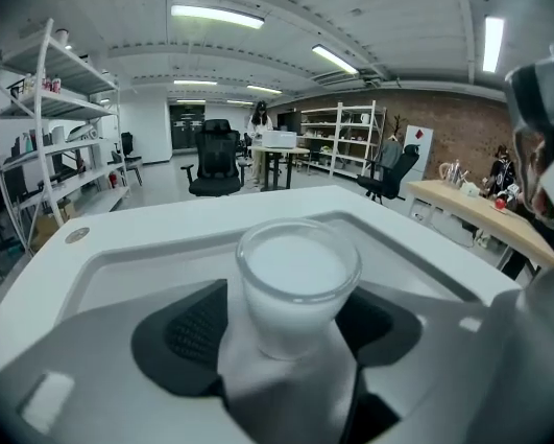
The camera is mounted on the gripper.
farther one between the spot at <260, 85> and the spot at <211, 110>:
The spot at <211, 110>
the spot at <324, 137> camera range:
10.0 feet
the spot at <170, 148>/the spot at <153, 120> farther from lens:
The spot at <170, 148>
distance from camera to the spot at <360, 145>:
9.0 feet
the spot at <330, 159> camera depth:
10.6 feet
